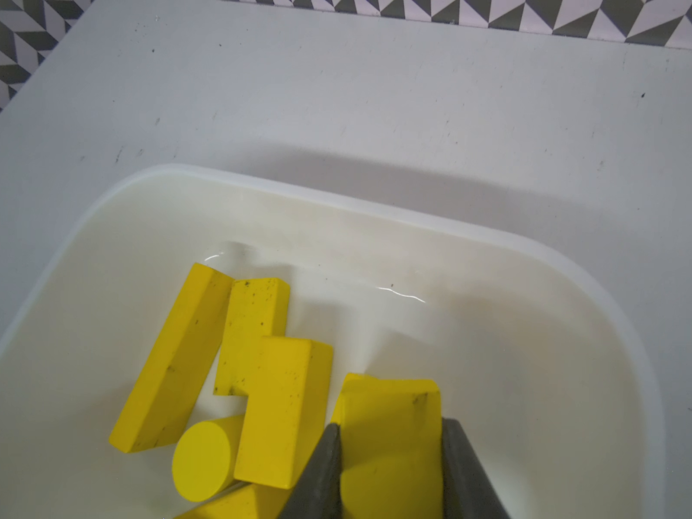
The image puts the short yellow block near column 392, row 399 at a depth of 8.0 cm.
From point column 66, row 300 to the short yellow block near column 392, row 399 it is 17.3 cm.
The direct distance between point column 113, row 230 and point column 601, row 223 works out to 27.4 cm.
In this image, point column 601, row 223 is behind point column 670, row 342 by roughly 2.9 cm.
Seen from the camera, point column 106, row 230 lies at a depth of 16.4 cm.
The distance of point column 106, row 230 from point column 670, row 342 is about 29.6 cm.
